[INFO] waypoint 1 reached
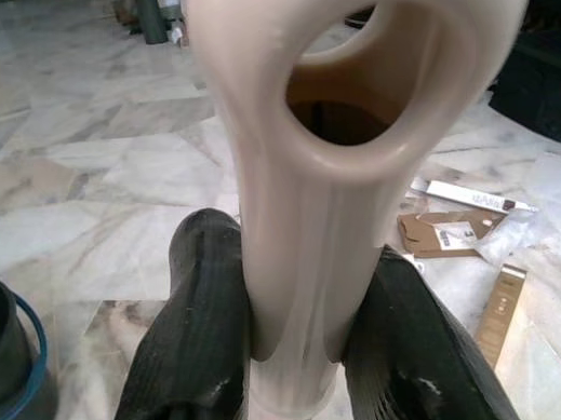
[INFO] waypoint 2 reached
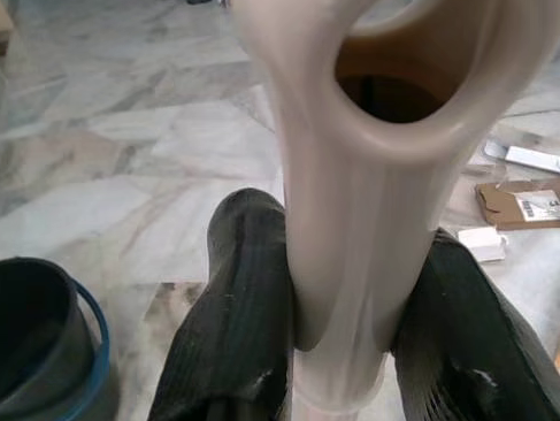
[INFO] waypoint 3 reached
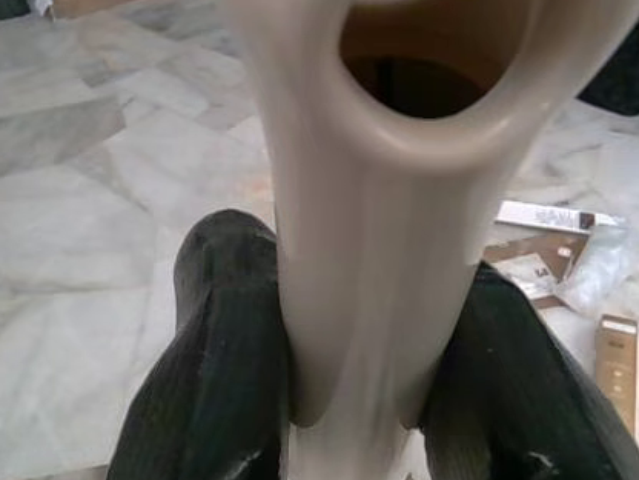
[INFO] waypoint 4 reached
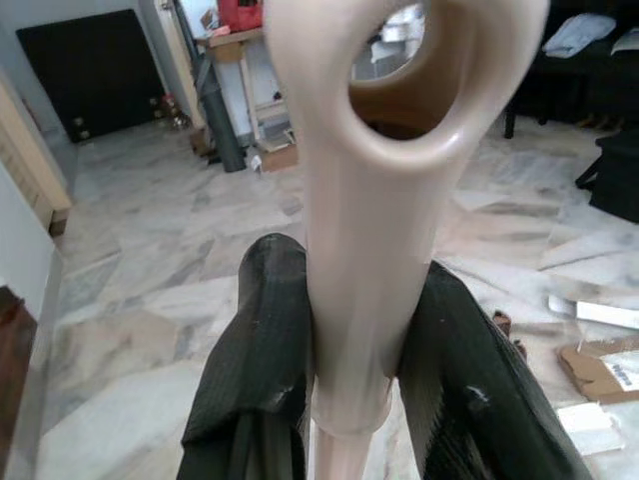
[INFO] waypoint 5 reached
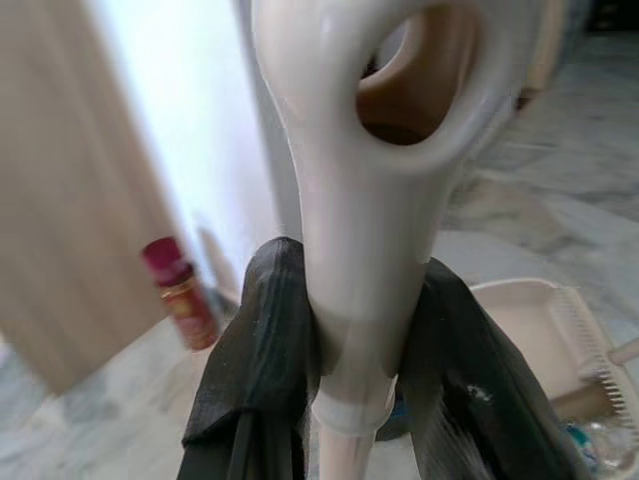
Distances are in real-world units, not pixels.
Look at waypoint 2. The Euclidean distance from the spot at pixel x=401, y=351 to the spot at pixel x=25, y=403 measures 27.4 inches.
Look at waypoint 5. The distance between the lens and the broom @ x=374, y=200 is 2.2 inches.
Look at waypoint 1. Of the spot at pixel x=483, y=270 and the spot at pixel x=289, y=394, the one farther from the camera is the spot at pixel x=483, y=270.
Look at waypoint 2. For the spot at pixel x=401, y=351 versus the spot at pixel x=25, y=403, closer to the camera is the spot at pixel x=401, y=351.
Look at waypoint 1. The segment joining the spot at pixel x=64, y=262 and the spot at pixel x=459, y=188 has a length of 42.3 inches.
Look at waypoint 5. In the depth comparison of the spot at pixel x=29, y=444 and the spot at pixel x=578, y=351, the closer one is the spot at pixel x=578, y=351.
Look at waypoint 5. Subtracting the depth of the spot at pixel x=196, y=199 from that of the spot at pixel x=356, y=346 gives -34.8 inches.
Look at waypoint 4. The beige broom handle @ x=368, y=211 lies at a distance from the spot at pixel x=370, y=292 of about 0.6 inches.
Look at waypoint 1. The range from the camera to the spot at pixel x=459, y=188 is 47.7 inches.
